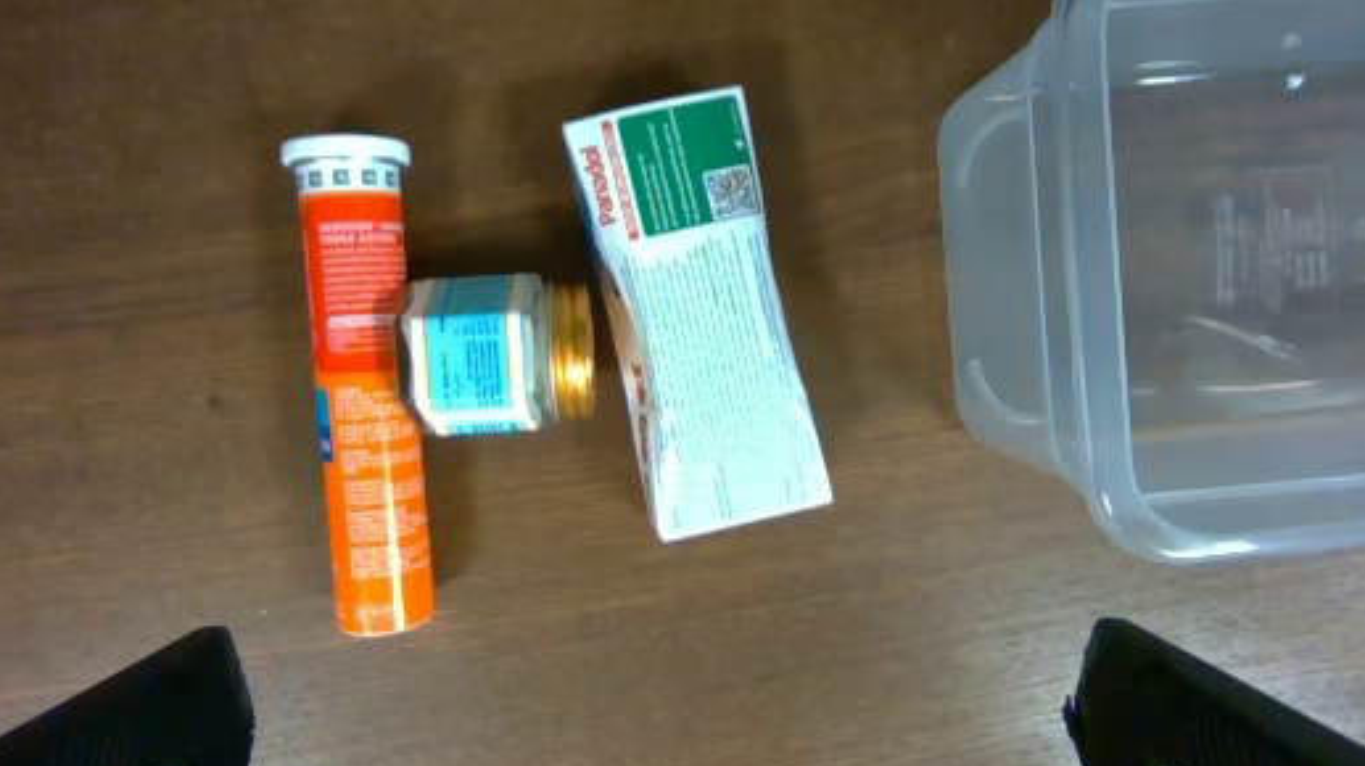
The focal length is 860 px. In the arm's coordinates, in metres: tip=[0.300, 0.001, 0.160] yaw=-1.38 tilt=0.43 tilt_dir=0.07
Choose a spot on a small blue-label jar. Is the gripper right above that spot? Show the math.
Small blue-label jar: pixel (484, 355)
Where the gripper would land: (637, 468)
Offset right in the picture ≈ -0.040 m
Offset up in the picture ≈ 0.033 m
Picture right, in the arm's axes = (cos(yaw), sin(yaw)) = (cos(-1.38), sin(-1.38)) = (0.190, -0.982)
Picture up, in the arm's axes = (-sin(yaw), cos(yaw)) = (0.982, 0.190)
Move = offset right × picture right + offset up × picture up = -0.040 × (0.190, -0.982) + 0.033 × (0.982, 0.190) = (0.025, 0.046) m
New position = tip + move = (0.300, 0.001) + (0.025, 0.046) = (0.325, 0.047) m
Distance to move = √(0.025² + 0.046²) = 0.052 m
Lined up (within 0.02 m)? 0.052 ≥ 0.02, so no
